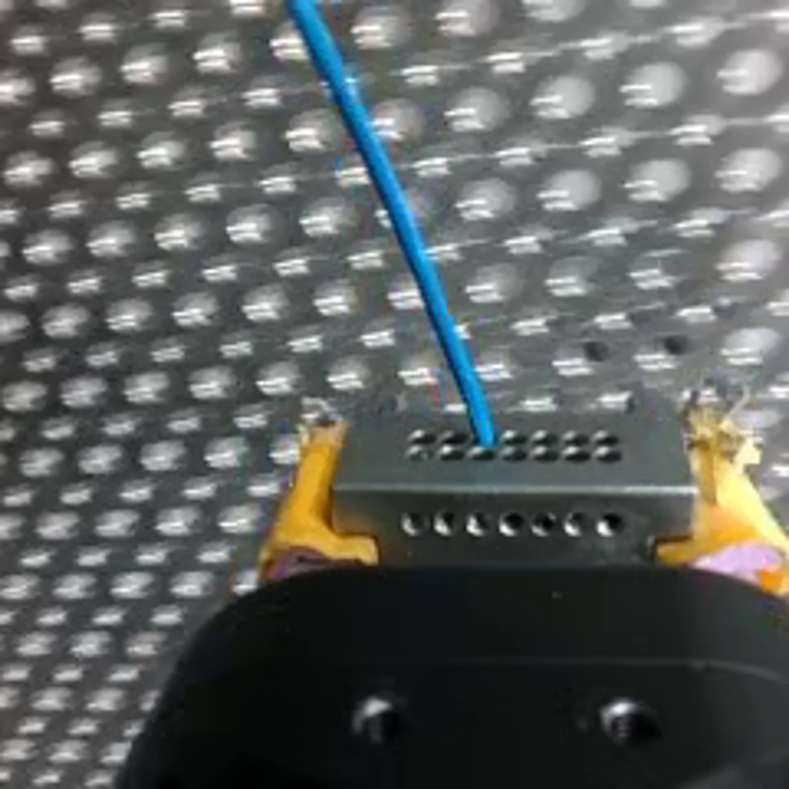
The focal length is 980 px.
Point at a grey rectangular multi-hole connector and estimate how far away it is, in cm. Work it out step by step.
Position in the image: (563, 498)
Edges: (333, 492), (694, 487)
Apparent span = √((694 − 333)² + (492 − 487)²) = 361 px
Actual span ≈ 4.4 cm
Distance from the camera = focal length × actual span ÷ apparent span = 980 × 4.4 ÷ 361 = 11.9 cm
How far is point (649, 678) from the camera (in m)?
0.076
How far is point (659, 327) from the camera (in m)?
0.234
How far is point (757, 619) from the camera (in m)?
0.083
